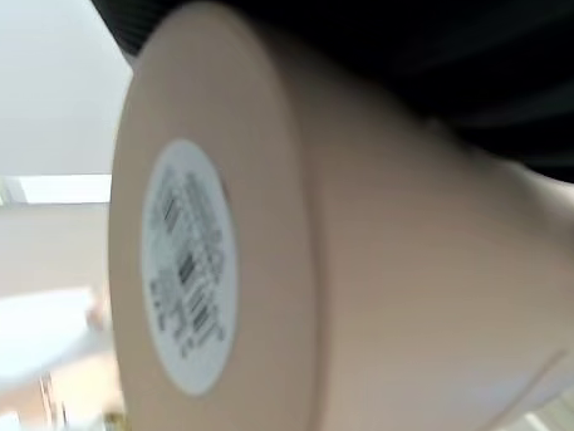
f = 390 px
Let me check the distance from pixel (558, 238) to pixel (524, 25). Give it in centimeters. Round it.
4 cm
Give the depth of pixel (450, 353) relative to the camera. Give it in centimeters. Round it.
6 cm
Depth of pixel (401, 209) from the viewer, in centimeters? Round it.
5 cm
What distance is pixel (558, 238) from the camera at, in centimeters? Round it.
8 cm
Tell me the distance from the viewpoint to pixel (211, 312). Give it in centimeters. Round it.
6 cm
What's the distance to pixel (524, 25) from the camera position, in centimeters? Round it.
5 cm
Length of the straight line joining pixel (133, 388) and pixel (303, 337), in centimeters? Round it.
6 cm
